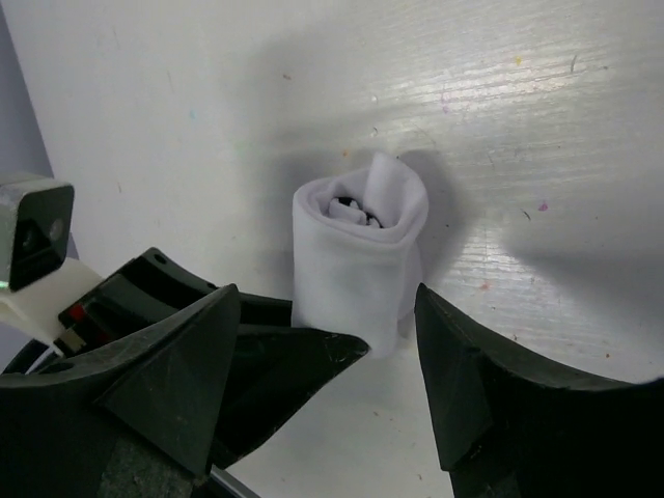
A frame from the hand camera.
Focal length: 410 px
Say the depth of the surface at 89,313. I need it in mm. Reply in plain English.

The surface at 89,313 has a depth from the camera of 162 mm.

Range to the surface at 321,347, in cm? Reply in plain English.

Relative to the camera, the surface at 321,347 sits at a depth of 19.4 cm.

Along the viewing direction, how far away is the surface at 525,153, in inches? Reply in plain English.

The surface at 525,153 lies at roughly 5.9 in from the camera.

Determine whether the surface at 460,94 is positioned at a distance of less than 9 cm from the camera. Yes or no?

no

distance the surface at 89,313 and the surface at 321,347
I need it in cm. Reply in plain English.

The actual distance between the surface at 89,313 and the surface at 321,347 is close to 9.9 cm.

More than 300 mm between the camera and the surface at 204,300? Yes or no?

no

